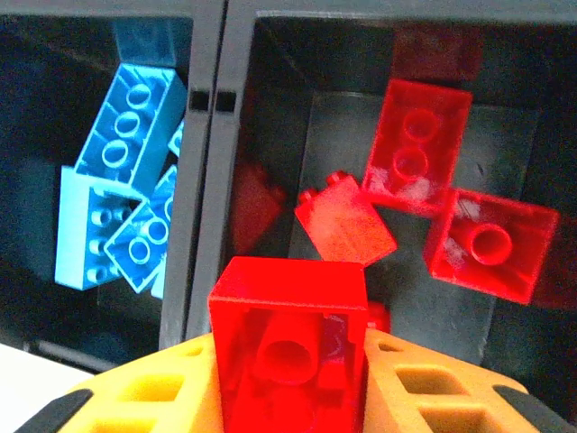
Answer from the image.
1. From the camera, which is not to the right of the other, the blue brick at pixel [124, 151] or the red lego at pixel [289, 317]?
The blue brick
2. Going sideways from the left border of the picture to the red lego at pixel [289, 317], would the path cross the blue brick at pixel [124, 151]'s horizontal position?
Yes
3. Is `depth(the red lego at pixel [289, 317]) - depth(the blue brick at pixel [124, 151])` negative or positive?
Negative
